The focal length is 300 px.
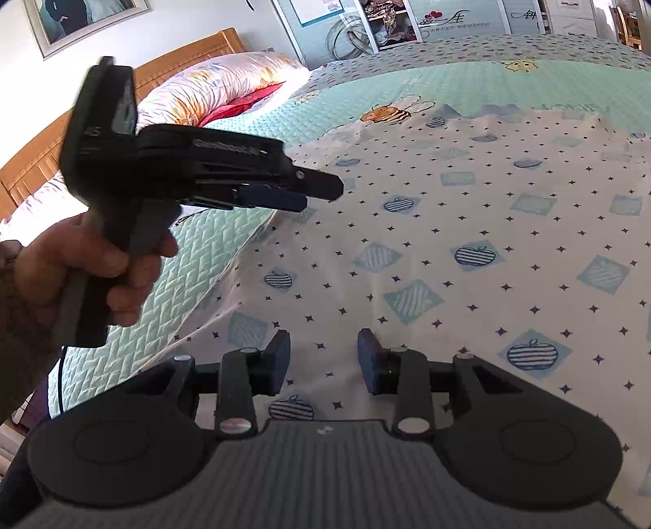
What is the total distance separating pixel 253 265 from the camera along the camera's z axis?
247 mm

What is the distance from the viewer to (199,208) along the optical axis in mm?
424

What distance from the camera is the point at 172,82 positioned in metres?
0.987

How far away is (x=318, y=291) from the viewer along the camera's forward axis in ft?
0.640

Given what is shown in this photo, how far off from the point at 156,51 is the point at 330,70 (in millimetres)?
1103

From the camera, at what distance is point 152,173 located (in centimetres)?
13.2

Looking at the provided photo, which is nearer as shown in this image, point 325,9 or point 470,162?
point 470,162

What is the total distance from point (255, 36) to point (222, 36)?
1.712ft

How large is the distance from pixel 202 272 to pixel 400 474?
27.2 centimetres

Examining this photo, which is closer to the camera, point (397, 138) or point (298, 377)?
point (298, 377)

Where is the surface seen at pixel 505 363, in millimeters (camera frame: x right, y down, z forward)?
(80, 43, 114)

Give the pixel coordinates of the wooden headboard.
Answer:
[36, 154]

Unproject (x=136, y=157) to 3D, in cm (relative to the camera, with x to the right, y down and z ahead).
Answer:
(-9.4, -5.3, 12.2)

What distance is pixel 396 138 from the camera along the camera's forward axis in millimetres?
331

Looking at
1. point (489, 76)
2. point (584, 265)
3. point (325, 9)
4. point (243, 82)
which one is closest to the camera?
point (584, 265)

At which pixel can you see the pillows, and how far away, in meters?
[212,85], 1.063 meters

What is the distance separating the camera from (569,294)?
119mm

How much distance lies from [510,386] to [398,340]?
0.261ft

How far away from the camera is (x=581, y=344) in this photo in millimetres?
99
